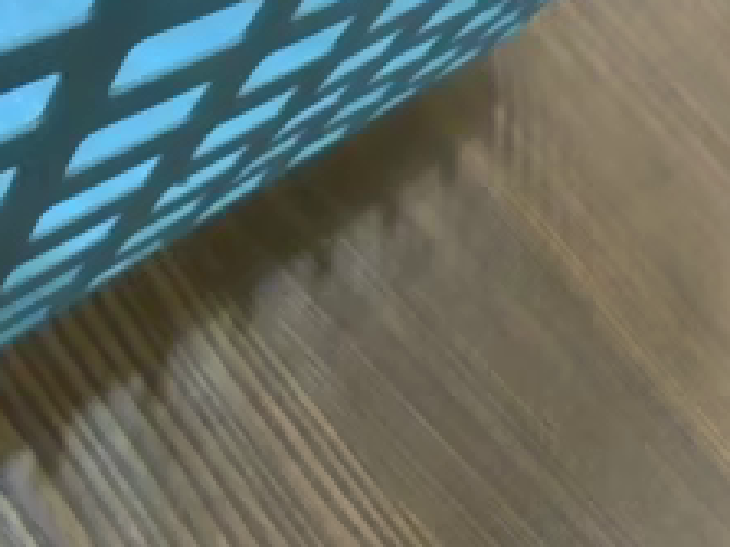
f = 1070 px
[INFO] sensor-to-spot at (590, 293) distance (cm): 40.2
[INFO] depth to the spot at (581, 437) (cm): 36.4
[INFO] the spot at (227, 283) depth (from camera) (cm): 33.5
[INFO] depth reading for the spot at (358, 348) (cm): 34.3
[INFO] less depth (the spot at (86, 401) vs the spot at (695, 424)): spot at (86, 401)
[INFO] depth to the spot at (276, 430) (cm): 31.6
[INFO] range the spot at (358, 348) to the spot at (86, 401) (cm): 8.7
